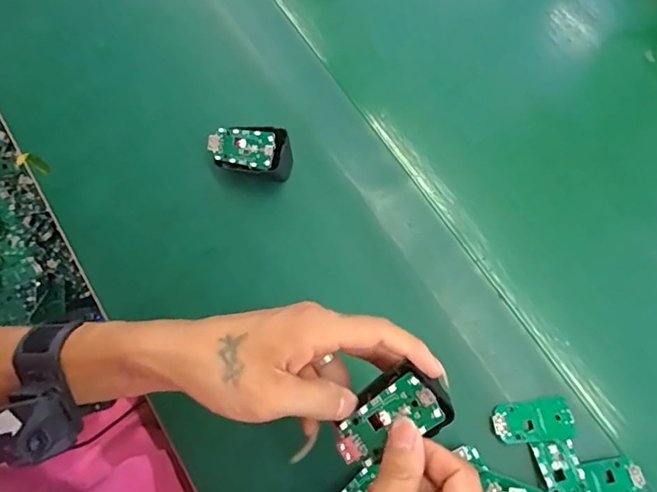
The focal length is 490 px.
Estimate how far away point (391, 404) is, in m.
0.28
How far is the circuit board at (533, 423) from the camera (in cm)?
39.9
